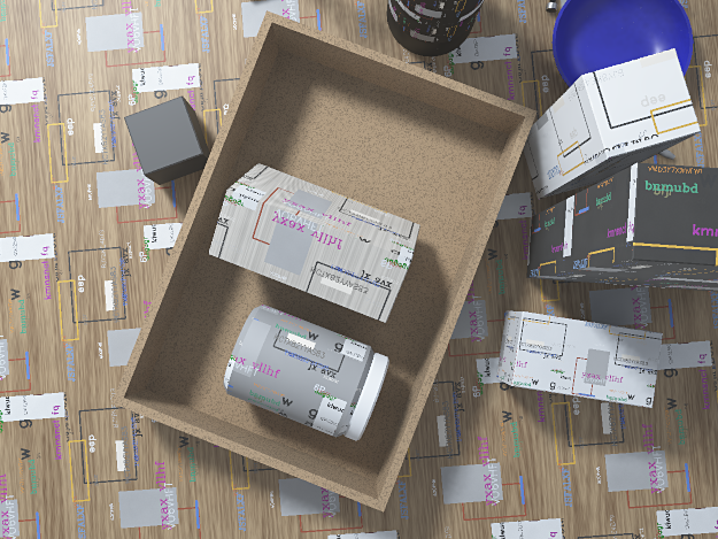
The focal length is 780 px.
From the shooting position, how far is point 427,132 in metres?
0.78

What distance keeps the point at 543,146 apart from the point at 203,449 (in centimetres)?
43.2

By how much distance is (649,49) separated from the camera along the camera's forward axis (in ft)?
2.56

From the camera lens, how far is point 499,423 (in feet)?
2.51

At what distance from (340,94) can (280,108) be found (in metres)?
0.06

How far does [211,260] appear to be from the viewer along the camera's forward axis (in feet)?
2.52

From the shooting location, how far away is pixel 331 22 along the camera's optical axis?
2.568 feet

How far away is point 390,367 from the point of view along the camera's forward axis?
76.4 centimetres

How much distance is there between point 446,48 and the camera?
765mm

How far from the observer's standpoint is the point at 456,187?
0.77 m

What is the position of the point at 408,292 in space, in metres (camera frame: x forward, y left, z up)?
(0.767, -0.048, -0.023)

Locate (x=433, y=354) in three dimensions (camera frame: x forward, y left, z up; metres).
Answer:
(0.695, -0.066, -0.075)

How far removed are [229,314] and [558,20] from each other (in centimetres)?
42.4

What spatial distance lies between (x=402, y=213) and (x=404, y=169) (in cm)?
4.3

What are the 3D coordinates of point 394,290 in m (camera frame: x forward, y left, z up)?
(0.665, -0.030, -0.018)

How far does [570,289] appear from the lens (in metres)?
0.77

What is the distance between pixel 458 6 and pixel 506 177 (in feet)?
0.50
